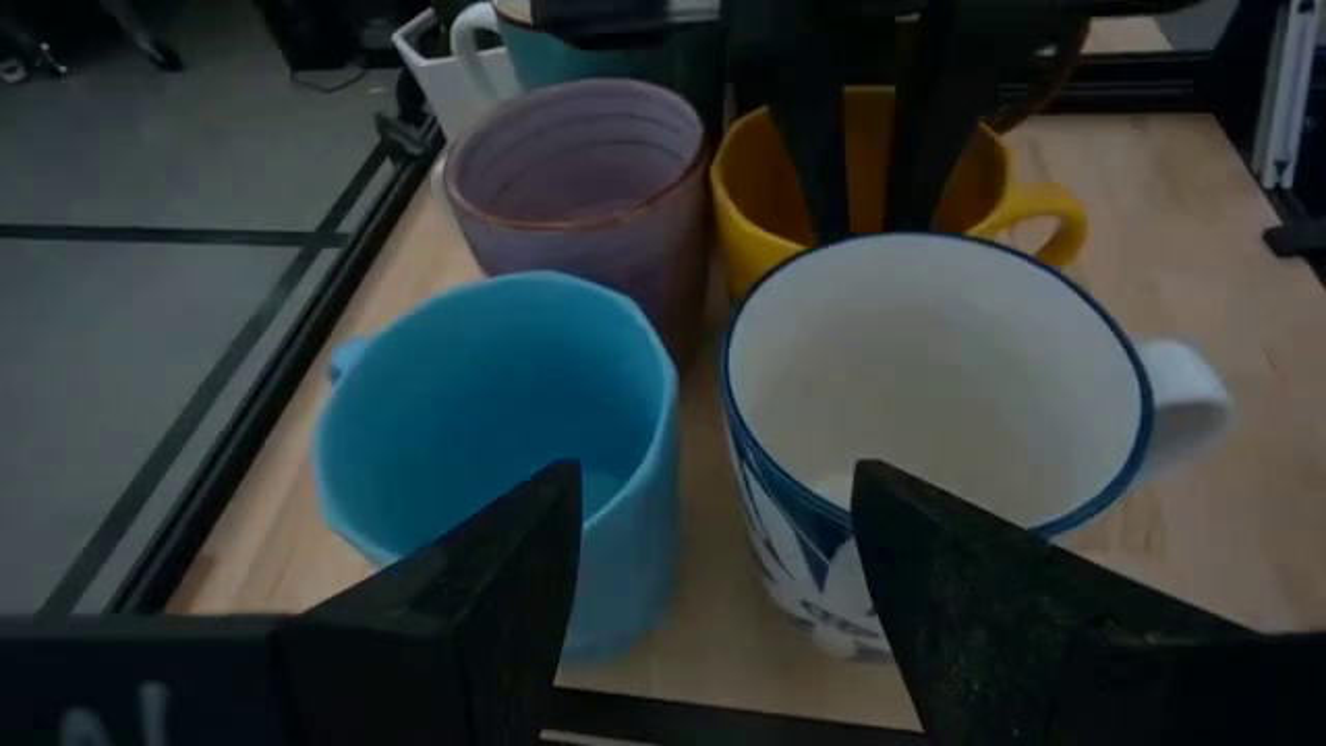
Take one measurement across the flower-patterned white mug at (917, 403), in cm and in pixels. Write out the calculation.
True span ≈ 9.1 cm
Endpoints: (747, 519), (1083, 292)
Span in the image = √((1083 − 747)² + (519 − 292)²) = 405 px
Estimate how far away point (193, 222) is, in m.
2.171
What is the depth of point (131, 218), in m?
2.222
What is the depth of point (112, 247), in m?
2.129
